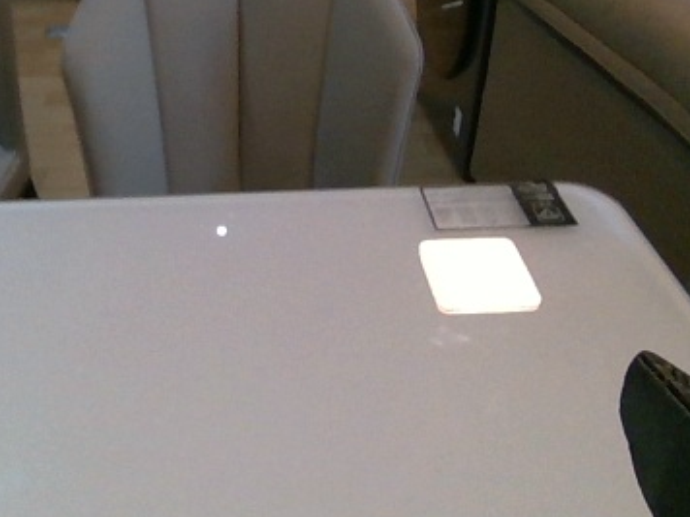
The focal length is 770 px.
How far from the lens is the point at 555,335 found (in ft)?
2.150

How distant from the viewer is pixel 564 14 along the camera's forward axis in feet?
4.951

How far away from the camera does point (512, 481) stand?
0.530 metres

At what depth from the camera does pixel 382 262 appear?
2.352 ft

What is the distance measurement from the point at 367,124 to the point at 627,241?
1.447 ft

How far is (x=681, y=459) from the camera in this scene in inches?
3.76

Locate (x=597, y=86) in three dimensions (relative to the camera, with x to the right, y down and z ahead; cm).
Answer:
(44.6, -30.9, 142.2)

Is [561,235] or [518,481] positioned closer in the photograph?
[518,481]

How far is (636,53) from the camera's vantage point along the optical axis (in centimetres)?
130.4

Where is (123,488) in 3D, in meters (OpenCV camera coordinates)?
(-0.143, 0.148, 0.491)

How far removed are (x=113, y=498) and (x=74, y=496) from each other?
0.025 meters

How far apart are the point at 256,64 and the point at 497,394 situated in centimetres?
65.9

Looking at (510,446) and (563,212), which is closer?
(510,446)

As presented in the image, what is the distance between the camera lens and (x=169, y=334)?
618 millimetres

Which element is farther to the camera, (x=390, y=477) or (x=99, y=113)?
(x=99, y=113)

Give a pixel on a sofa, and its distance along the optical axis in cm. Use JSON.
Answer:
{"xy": [665, 95], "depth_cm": 122.6}

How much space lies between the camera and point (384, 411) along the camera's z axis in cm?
57.1

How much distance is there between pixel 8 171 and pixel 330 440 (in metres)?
1.033
